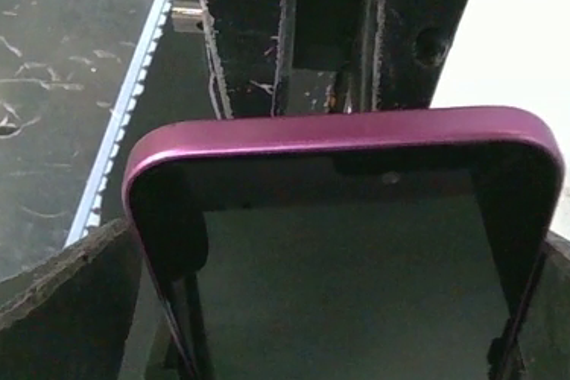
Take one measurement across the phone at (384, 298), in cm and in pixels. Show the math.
Real size ≈ 6.9 cm
Opposite edges: (166, 310), (529, 291)
Size in pixels = √((529 − 166)² + (310 − 291)²) = 363 px
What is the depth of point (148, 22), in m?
0.433
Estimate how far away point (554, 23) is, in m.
0.469
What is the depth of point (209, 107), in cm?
41.0
